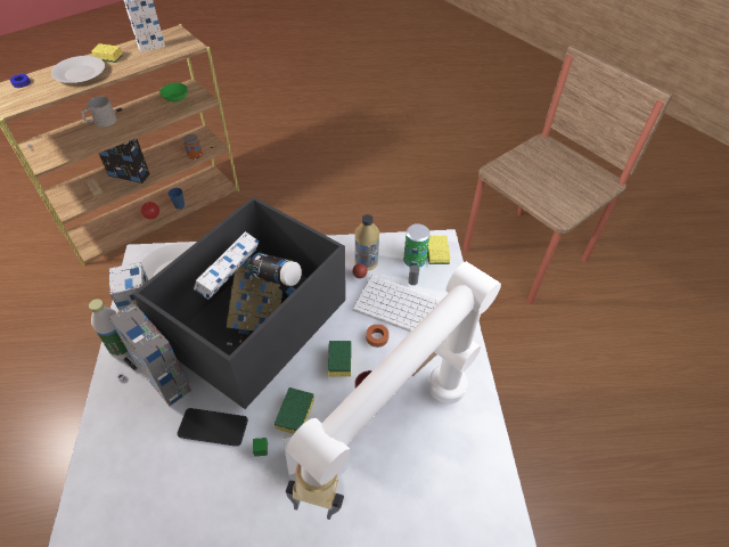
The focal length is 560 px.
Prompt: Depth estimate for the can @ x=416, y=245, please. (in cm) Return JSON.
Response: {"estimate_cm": 153}

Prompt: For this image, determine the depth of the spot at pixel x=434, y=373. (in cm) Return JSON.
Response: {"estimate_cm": 135}

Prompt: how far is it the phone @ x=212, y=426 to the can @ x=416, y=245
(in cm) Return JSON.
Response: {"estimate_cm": 70}

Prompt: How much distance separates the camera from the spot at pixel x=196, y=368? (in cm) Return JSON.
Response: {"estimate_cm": 134}

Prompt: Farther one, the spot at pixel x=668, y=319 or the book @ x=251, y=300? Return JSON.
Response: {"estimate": "spot at pixel x=668, y=319"}

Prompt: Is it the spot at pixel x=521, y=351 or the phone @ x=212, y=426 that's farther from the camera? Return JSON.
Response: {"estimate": "spot at pixel x=521, y=351"}

